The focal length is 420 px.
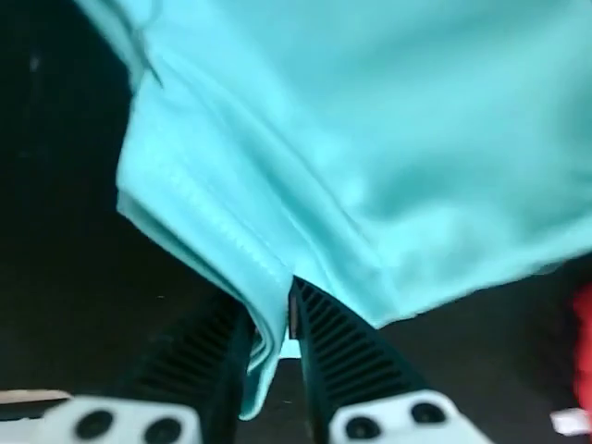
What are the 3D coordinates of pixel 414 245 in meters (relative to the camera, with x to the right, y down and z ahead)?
(0.050, 0.012, 0.171)

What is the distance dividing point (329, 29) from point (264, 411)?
0.18m

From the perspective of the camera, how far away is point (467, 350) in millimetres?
210

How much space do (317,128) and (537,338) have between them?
15.8 centimetres

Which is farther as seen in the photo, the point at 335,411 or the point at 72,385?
the point at 72,385

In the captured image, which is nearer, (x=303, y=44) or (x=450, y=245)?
(x=303, y=44)

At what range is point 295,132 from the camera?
151 millimetres

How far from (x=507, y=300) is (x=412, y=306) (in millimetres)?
55

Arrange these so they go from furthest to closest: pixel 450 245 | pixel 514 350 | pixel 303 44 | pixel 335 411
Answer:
pixel 514 350 → pixel 450 245 → pixel 303 44 → pixel 335 411

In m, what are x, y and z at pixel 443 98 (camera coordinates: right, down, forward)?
(0.055, -0.043, 0.153)

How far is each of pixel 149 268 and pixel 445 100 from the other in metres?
0.14

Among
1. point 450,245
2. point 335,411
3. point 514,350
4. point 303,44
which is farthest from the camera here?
point 514,350

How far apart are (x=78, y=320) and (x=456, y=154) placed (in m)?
0.18

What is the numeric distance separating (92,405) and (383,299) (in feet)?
0.41

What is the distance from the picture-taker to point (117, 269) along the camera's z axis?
184 mm

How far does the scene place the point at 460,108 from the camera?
0.507 ft

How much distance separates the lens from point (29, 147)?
0.16 meters

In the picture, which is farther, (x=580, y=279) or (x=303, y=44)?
(x=580, y=279)

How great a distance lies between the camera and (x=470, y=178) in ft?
0.54

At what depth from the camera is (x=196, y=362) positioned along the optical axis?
0.295 feet

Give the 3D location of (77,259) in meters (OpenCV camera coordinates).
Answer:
(-0.092, 0.019, 0.182)

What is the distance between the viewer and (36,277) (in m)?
0.18

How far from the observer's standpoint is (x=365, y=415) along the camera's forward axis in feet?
0.25
